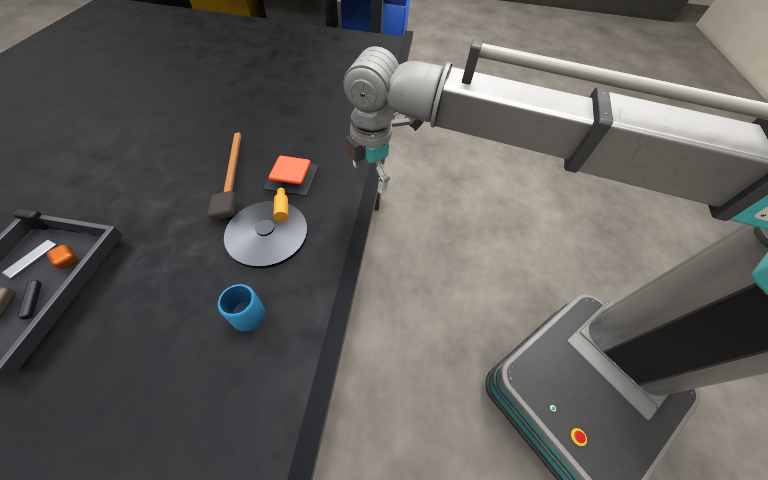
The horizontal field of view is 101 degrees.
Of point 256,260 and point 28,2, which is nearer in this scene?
point 256,260

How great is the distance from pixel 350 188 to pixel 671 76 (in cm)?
374.2

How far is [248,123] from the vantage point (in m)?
0.840

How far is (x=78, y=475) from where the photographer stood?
41.6 cm

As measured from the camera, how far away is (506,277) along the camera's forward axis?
1.622 meters

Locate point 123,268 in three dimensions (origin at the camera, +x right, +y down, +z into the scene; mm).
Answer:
(-478, 52, 585)

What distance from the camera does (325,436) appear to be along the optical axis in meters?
1.191

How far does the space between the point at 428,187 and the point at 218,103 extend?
1.295 metres

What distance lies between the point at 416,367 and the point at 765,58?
13.668ft

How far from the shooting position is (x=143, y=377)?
19.10 inches

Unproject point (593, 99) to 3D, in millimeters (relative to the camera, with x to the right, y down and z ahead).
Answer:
(264, -177, 401)

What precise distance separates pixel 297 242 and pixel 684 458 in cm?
166.3

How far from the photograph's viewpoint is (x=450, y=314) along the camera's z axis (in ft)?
4.896

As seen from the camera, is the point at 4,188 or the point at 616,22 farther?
the point at 616,22

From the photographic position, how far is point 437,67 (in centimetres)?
41.7

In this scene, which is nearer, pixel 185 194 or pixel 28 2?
pixel 185 194

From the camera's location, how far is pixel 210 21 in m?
1.155

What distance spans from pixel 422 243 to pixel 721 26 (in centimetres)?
428.9

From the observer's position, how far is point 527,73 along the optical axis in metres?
2.801

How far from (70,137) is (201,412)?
76.8 centimetres

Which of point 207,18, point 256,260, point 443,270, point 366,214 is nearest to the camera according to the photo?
point 256,260

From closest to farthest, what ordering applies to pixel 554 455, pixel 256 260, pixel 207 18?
pixel 256 260
pixel 554 455
pixel 207 18

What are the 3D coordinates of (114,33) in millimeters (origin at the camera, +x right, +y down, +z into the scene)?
(-902, -691, 1068)
